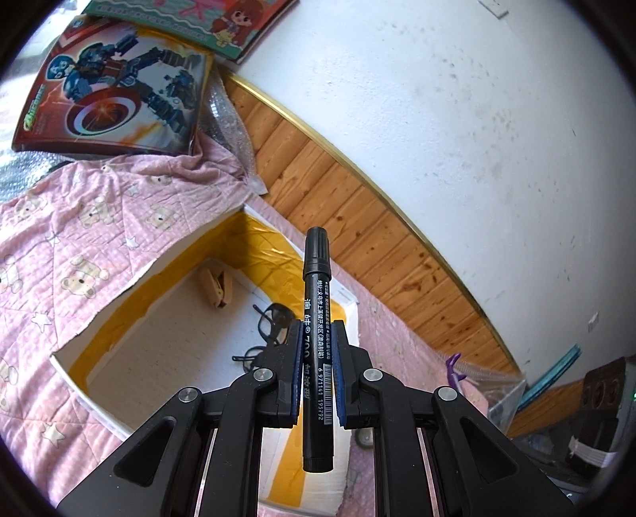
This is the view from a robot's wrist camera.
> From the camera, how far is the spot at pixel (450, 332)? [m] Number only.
0.732
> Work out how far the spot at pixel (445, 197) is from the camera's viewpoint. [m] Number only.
0.566
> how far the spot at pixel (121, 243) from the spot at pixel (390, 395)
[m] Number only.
0.364
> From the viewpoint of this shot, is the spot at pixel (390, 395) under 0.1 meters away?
yes
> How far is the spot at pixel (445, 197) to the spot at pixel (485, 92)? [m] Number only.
0.340
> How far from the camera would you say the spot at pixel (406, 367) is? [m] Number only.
0.571
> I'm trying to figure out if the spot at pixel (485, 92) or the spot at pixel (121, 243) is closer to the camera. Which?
spot at pixel (121, 243)
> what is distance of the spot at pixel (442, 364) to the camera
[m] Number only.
0.745
